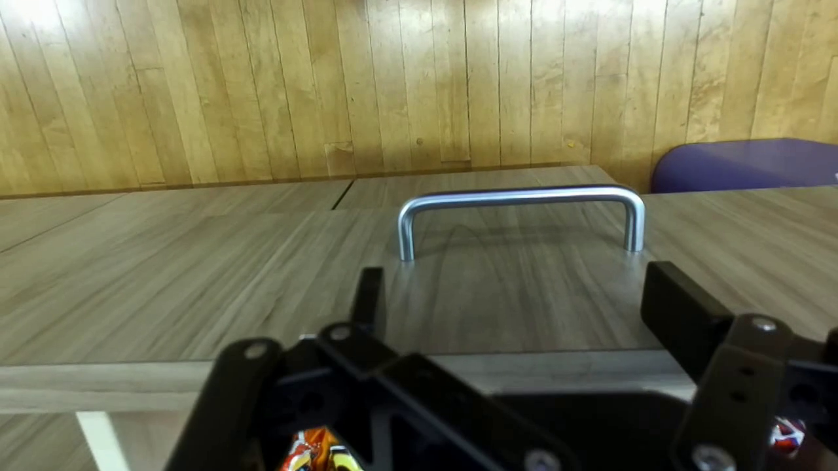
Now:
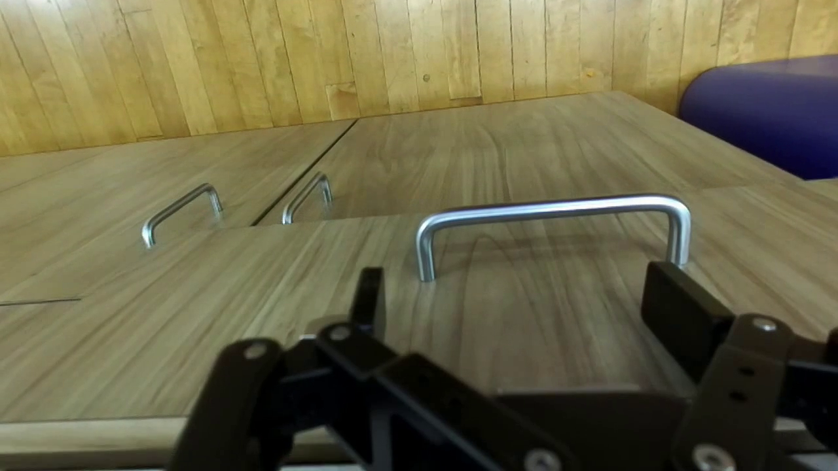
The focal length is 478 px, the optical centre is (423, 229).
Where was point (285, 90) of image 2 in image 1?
[285, 146]
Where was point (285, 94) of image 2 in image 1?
[285, 150]
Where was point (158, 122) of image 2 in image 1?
[161, 169]
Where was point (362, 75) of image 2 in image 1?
[359, 136]
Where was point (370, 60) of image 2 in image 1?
[367, 123]
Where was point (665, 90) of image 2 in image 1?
[639, 162]
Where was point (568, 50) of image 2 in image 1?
[551, 122]
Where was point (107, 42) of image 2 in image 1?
[117, 94]
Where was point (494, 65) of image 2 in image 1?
[483, 133]
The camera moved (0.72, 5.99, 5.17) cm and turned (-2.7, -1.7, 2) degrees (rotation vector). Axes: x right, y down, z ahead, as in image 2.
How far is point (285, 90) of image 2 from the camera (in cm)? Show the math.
Match in image 1: (285, 146)
Lens distortion: small
Without the rotation = (285, 146) rotated by (2.7, 1.7, -2) degrees = (296, 128)
Parallax in y = 128 - 90 = 38 px
Pixels from centre = 128 - 229 = -101 px
Depth = (focal length * move down - pixels from centre * move ahead) / parallax = (478 * 5.99 - (-101) * 5.17) / 38 = (2863.22 - (-522.17)) / 38 = 3385.39 / 38 = 89.1 cm
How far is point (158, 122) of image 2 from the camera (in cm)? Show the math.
Match in image 1: (161, 169)
Lens distortion: small
Without the rotation = (161, 169) rotated by (2.7, 1.7, -2) degrees = (175, 156)
Parallax in y = 156 - 122 = 34 px
Pixels from centre = 156 - 229 = -73 px
Depth = (focal length * move down - pixels from centre * move ahead) / parallax = (478 * 5.99 - (-73) * 5.17) / 34 = (2863.22 - (-377.41)) / 34 = 3240.63 / 34 = 95.3 cm
